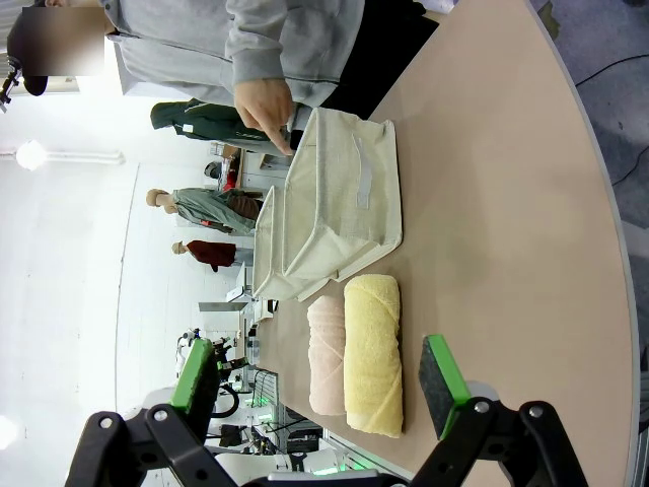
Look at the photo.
The distance from the camera to point (70, 134) is 4317 mm.
When point (12, 180) and point (500, 101) are compared by camera distance, the farther is point (12, 180).
From where the picture was taken, point (46, 230) is about 4580 mm away.
The depth of point (484, 308) is 353 mm.
